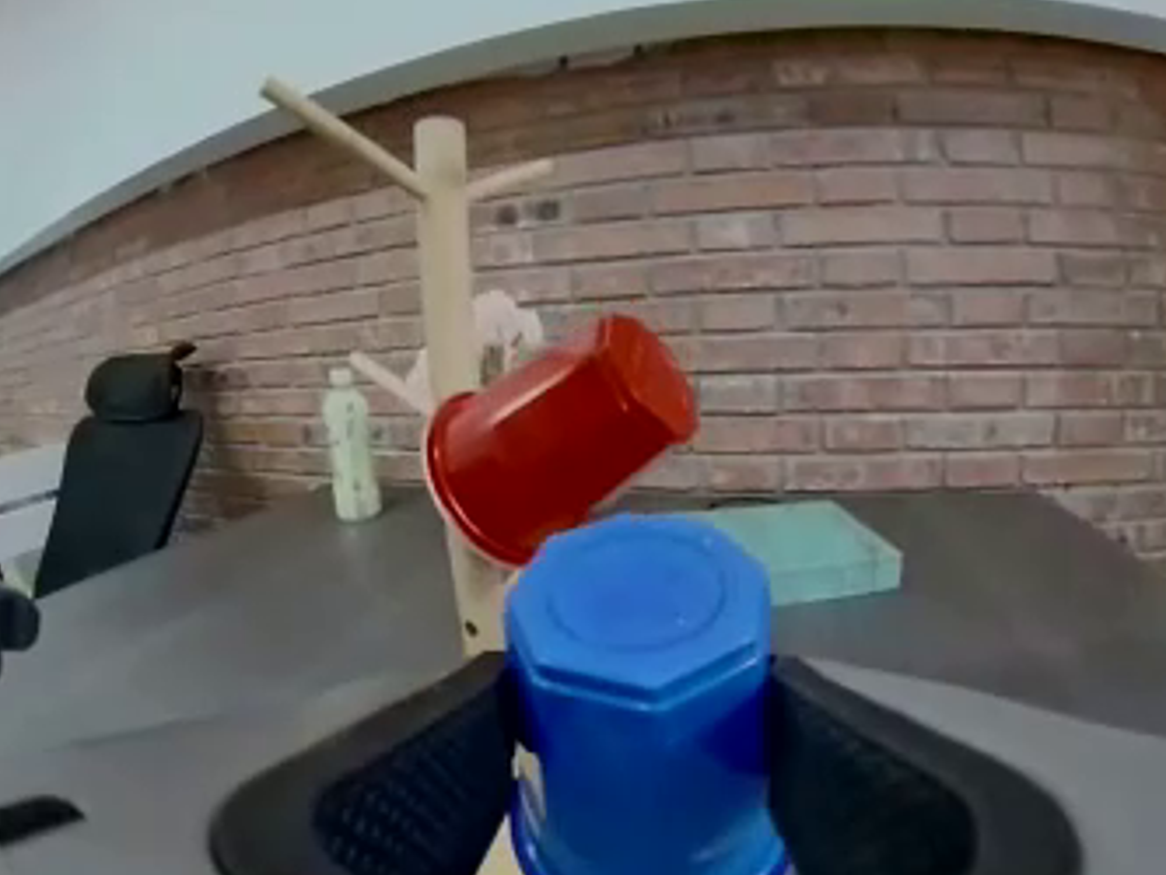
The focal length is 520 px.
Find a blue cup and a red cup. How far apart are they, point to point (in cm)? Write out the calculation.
Blue cup: pixel (642, 617), depth ≈ 9.7 cm
Red cup: pixel (533, 449), depth ≈ 16.1 cm
Offset across the image ≈ 4.2 cm
Depth offset = 16.1 - 9.7 = 6.4 cm
Total distance = √(offset across the image² + depth offset²) = √(4.2² + 6.4²) = 7.7 cm
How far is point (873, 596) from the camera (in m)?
0.45
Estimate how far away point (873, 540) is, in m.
0.49
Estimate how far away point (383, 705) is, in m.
0.08
